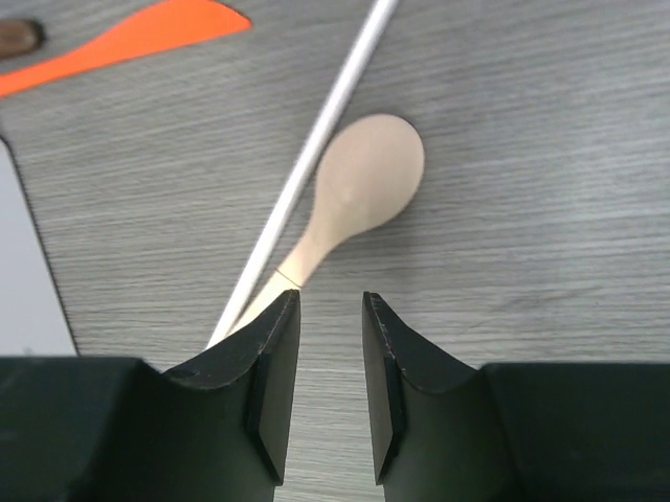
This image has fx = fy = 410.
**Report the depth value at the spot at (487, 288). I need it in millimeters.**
about 152mm

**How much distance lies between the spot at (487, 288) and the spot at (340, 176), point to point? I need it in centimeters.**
about 6.8cm

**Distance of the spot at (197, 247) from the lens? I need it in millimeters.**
about 178mm

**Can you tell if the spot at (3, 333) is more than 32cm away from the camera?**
nope

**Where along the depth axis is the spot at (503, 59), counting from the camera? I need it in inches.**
about 4.8in

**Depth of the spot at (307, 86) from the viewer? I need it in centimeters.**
about 14.0cm

